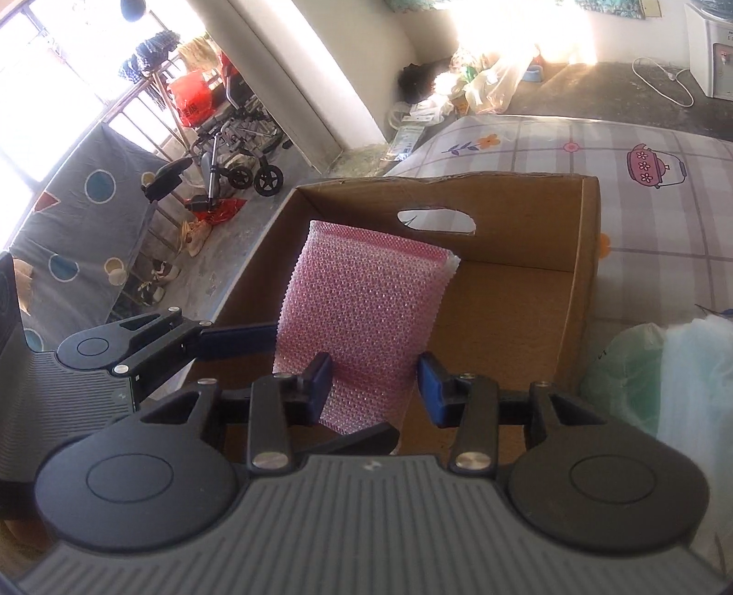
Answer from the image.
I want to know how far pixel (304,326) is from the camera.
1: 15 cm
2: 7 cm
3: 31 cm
1
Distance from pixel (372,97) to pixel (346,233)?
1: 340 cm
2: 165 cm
2
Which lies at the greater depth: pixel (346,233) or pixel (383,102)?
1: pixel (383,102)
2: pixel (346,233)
1
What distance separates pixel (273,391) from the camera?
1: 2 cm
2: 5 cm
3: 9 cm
3
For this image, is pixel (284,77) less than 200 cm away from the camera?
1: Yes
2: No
1
